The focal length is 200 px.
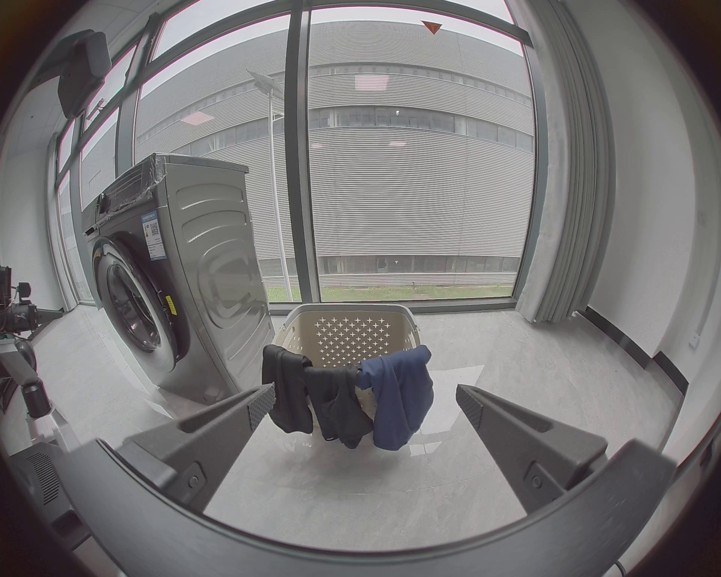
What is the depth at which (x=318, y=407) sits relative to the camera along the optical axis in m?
0.421

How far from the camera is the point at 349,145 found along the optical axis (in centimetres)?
88.2

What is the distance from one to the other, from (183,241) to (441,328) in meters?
1.177

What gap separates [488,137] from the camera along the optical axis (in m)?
0.831

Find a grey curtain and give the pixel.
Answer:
(571, 187)

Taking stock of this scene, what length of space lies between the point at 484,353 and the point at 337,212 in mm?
1069

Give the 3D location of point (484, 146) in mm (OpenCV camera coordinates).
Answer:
(717, -825, 857)

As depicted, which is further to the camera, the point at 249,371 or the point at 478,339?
the point at 478,339

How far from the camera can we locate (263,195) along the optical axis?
953mm

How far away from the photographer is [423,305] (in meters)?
1.211

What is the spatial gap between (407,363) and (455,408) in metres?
0.435

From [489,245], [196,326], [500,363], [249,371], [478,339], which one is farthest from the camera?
[489,245]

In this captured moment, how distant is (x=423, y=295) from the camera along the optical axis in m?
1.256

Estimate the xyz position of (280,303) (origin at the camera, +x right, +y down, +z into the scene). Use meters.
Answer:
(-0.538, 0.102, 1.250)

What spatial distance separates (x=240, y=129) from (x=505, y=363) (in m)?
1.827

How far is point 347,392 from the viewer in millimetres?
404

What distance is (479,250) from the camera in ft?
3.704

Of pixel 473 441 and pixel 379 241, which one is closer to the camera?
pixel 473 441
